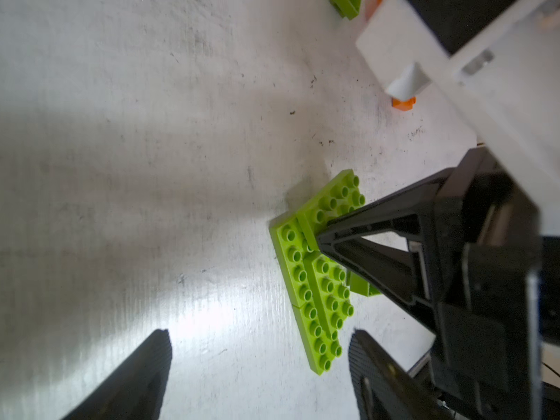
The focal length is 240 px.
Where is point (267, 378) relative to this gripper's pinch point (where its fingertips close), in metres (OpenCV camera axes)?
(-0.001, 0.068, 0.081)

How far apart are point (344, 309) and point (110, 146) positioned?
19.7cm

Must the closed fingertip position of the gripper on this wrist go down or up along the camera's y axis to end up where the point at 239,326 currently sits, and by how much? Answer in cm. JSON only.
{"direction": "down", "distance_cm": 2.4}

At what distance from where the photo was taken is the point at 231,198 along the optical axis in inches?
6.07

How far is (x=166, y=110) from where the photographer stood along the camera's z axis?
12.7 centimetres

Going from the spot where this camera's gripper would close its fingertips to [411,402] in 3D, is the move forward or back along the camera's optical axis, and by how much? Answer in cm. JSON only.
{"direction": "back", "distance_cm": 3.2}

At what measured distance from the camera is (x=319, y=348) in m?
0.191

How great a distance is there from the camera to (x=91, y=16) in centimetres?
10.5

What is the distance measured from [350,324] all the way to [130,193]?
227mm

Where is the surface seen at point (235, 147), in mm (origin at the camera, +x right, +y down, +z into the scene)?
(-31, -39, 156)

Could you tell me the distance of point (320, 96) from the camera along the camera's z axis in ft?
0.689

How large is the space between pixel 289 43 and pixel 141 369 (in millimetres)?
212

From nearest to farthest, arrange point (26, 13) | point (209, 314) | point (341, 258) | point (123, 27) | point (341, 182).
point (26, 13)
point (123, 27)
point (209, 314)
point (341, 258)
point (341, 182)

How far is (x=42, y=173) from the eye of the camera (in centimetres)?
9.4

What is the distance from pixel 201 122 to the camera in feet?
0.461

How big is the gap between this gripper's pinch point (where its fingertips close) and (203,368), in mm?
75

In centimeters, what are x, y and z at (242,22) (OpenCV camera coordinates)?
(-2.6, -12.0, 15.8)

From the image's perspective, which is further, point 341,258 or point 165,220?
point 341,258

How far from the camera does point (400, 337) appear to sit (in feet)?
1.024

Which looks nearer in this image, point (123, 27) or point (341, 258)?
point (123, 27)

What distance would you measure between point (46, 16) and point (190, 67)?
0.211 feet

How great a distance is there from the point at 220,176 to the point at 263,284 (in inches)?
3.15

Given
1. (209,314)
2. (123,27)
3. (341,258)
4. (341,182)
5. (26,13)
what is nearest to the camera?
(26,13)

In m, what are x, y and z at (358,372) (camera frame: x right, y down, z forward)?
(0.028, 0.056, 0.089)

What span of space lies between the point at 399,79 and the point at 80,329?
173mm

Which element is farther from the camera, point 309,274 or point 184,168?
point 309,274

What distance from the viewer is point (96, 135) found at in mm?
106
